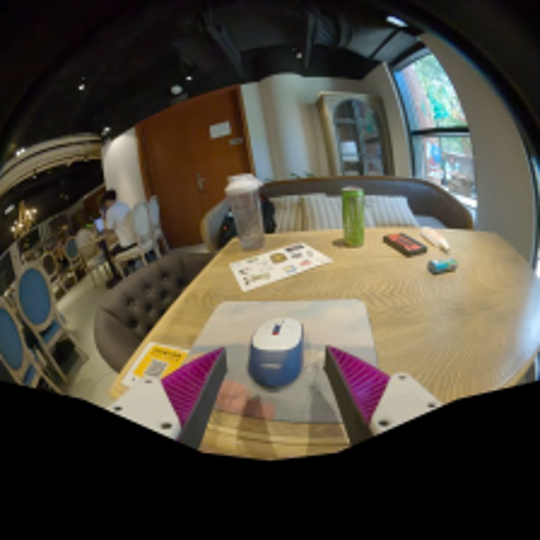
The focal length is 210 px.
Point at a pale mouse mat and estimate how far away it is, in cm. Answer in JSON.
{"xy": [309, 317], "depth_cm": 32.1}
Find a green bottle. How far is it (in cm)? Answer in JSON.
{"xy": [353, 215], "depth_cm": 49.3}
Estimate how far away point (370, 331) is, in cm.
26.6
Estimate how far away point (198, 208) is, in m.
3.152
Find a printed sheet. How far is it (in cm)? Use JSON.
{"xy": [278, 266], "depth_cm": 49.7}
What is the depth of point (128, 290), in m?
0.635
